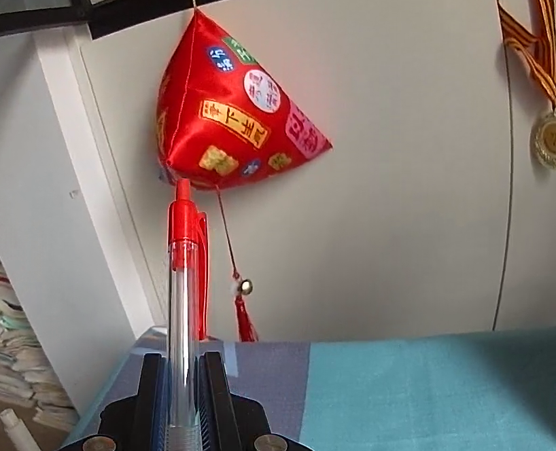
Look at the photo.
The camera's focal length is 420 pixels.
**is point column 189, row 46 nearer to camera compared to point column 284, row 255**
yes

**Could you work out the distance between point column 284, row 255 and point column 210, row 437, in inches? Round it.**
19

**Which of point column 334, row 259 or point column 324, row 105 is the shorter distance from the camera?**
point column 324, row 105

